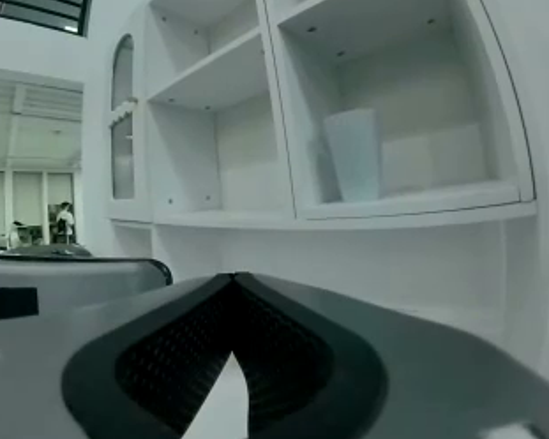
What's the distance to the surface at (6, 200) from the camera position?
428.9 centimetres
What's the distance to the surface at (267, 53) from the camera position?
35.7 centimetres
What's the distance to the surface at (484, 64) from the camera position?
24.0 centimetres
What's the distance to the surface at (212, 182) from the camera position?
75.3 centimetres
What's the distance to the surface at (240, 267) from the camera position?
79.3 centimetres
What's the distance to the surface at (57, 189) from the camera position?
521.6 centimetres
